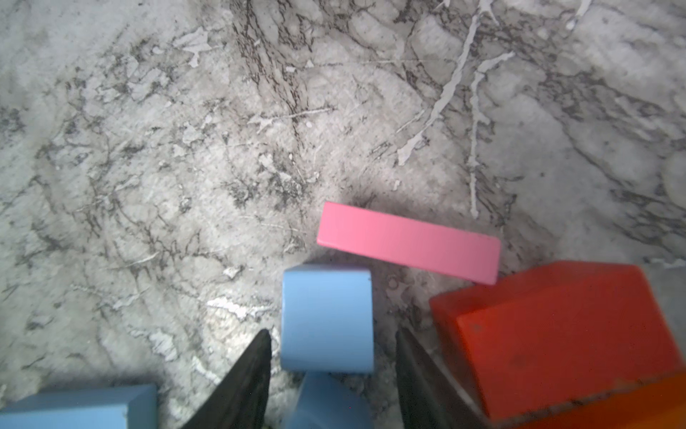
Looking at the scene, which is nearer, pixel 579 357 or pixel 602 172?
pixel 579 357

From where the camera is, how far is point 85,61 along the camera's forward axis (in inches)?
5.52

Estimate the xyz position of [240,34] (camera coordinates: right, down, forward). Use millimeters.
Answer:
(-52, -91, 135)

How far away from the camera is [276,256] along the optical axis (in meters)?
0.115

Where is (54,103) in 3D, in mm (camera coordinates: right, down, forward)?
(-161, -56, 137)

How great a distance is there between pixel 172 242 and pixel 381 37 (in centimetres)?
14.7

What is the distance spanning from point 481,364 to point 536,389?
0.058ft

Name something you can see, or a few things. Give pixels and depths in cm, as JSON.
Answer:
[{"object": "pink brick", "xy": [408, 242], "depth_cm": 8.3}, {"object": "blue block", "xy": [327, 304], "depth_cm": 8.1}]

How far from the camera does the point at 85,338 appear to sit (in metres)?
0.116

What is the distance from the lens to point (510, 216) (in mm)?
110

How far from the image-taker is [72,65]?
0.141 meters

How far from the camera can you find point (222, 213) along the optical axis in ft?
0.394

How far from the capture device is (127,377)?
11.2 centimetres

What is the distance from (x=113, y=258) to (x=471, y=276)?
0.163m

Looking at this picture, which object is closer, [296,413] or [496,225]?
[296,413]

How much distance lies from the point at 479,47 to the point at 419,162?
0.066m

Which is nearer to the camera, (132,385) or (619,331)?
(619,331)

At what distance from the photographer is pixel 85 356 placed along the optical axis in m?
0.115
